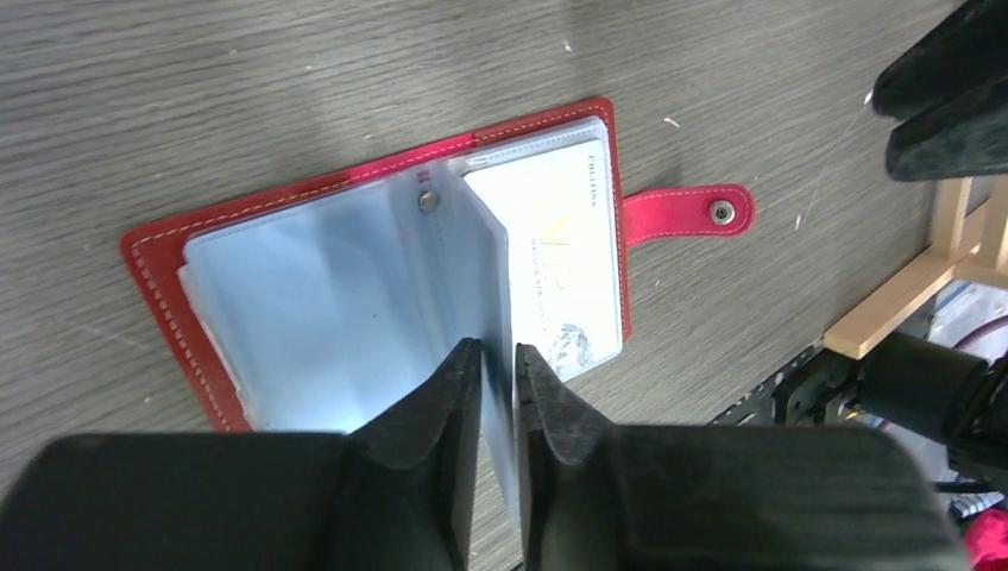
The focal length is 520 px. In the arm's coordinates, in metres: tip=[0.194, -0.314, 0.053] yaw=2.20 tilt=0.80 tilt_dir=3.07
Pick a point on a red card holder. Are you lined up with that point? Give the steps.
Red card holder: at (662, 213)
Spot straight below the gripper: (453, 324)
Offset right in the picture ≈ 0.099 m
Offset up in the picture ≈ 0.029 m
Picture right, in the arm's axes = (cos(yaw), sin(yaw)) = (cos(2.20), sin(2.20)) = (-0.589, 0.808)
Picture up, in the arm's axes = (-sin(yaw), cos(yaw)) = (-0.808, -0.589)
Move = offset right × picture right + offset up × picture up = 0.099 × (-0.589, 0.808) + 0.029 × (-0.808, -0.589) = (-0.082, 0.063) m
Target = tip + move = (0.194, -0.314) + (-0.082, 0.063) = (0.112, -0.251) m
Length of the move = √((-0.082)² + 0.063²) = 0.103 m
Lined up (within 0.02 m)? 0.103 ≥ 0.02, so no
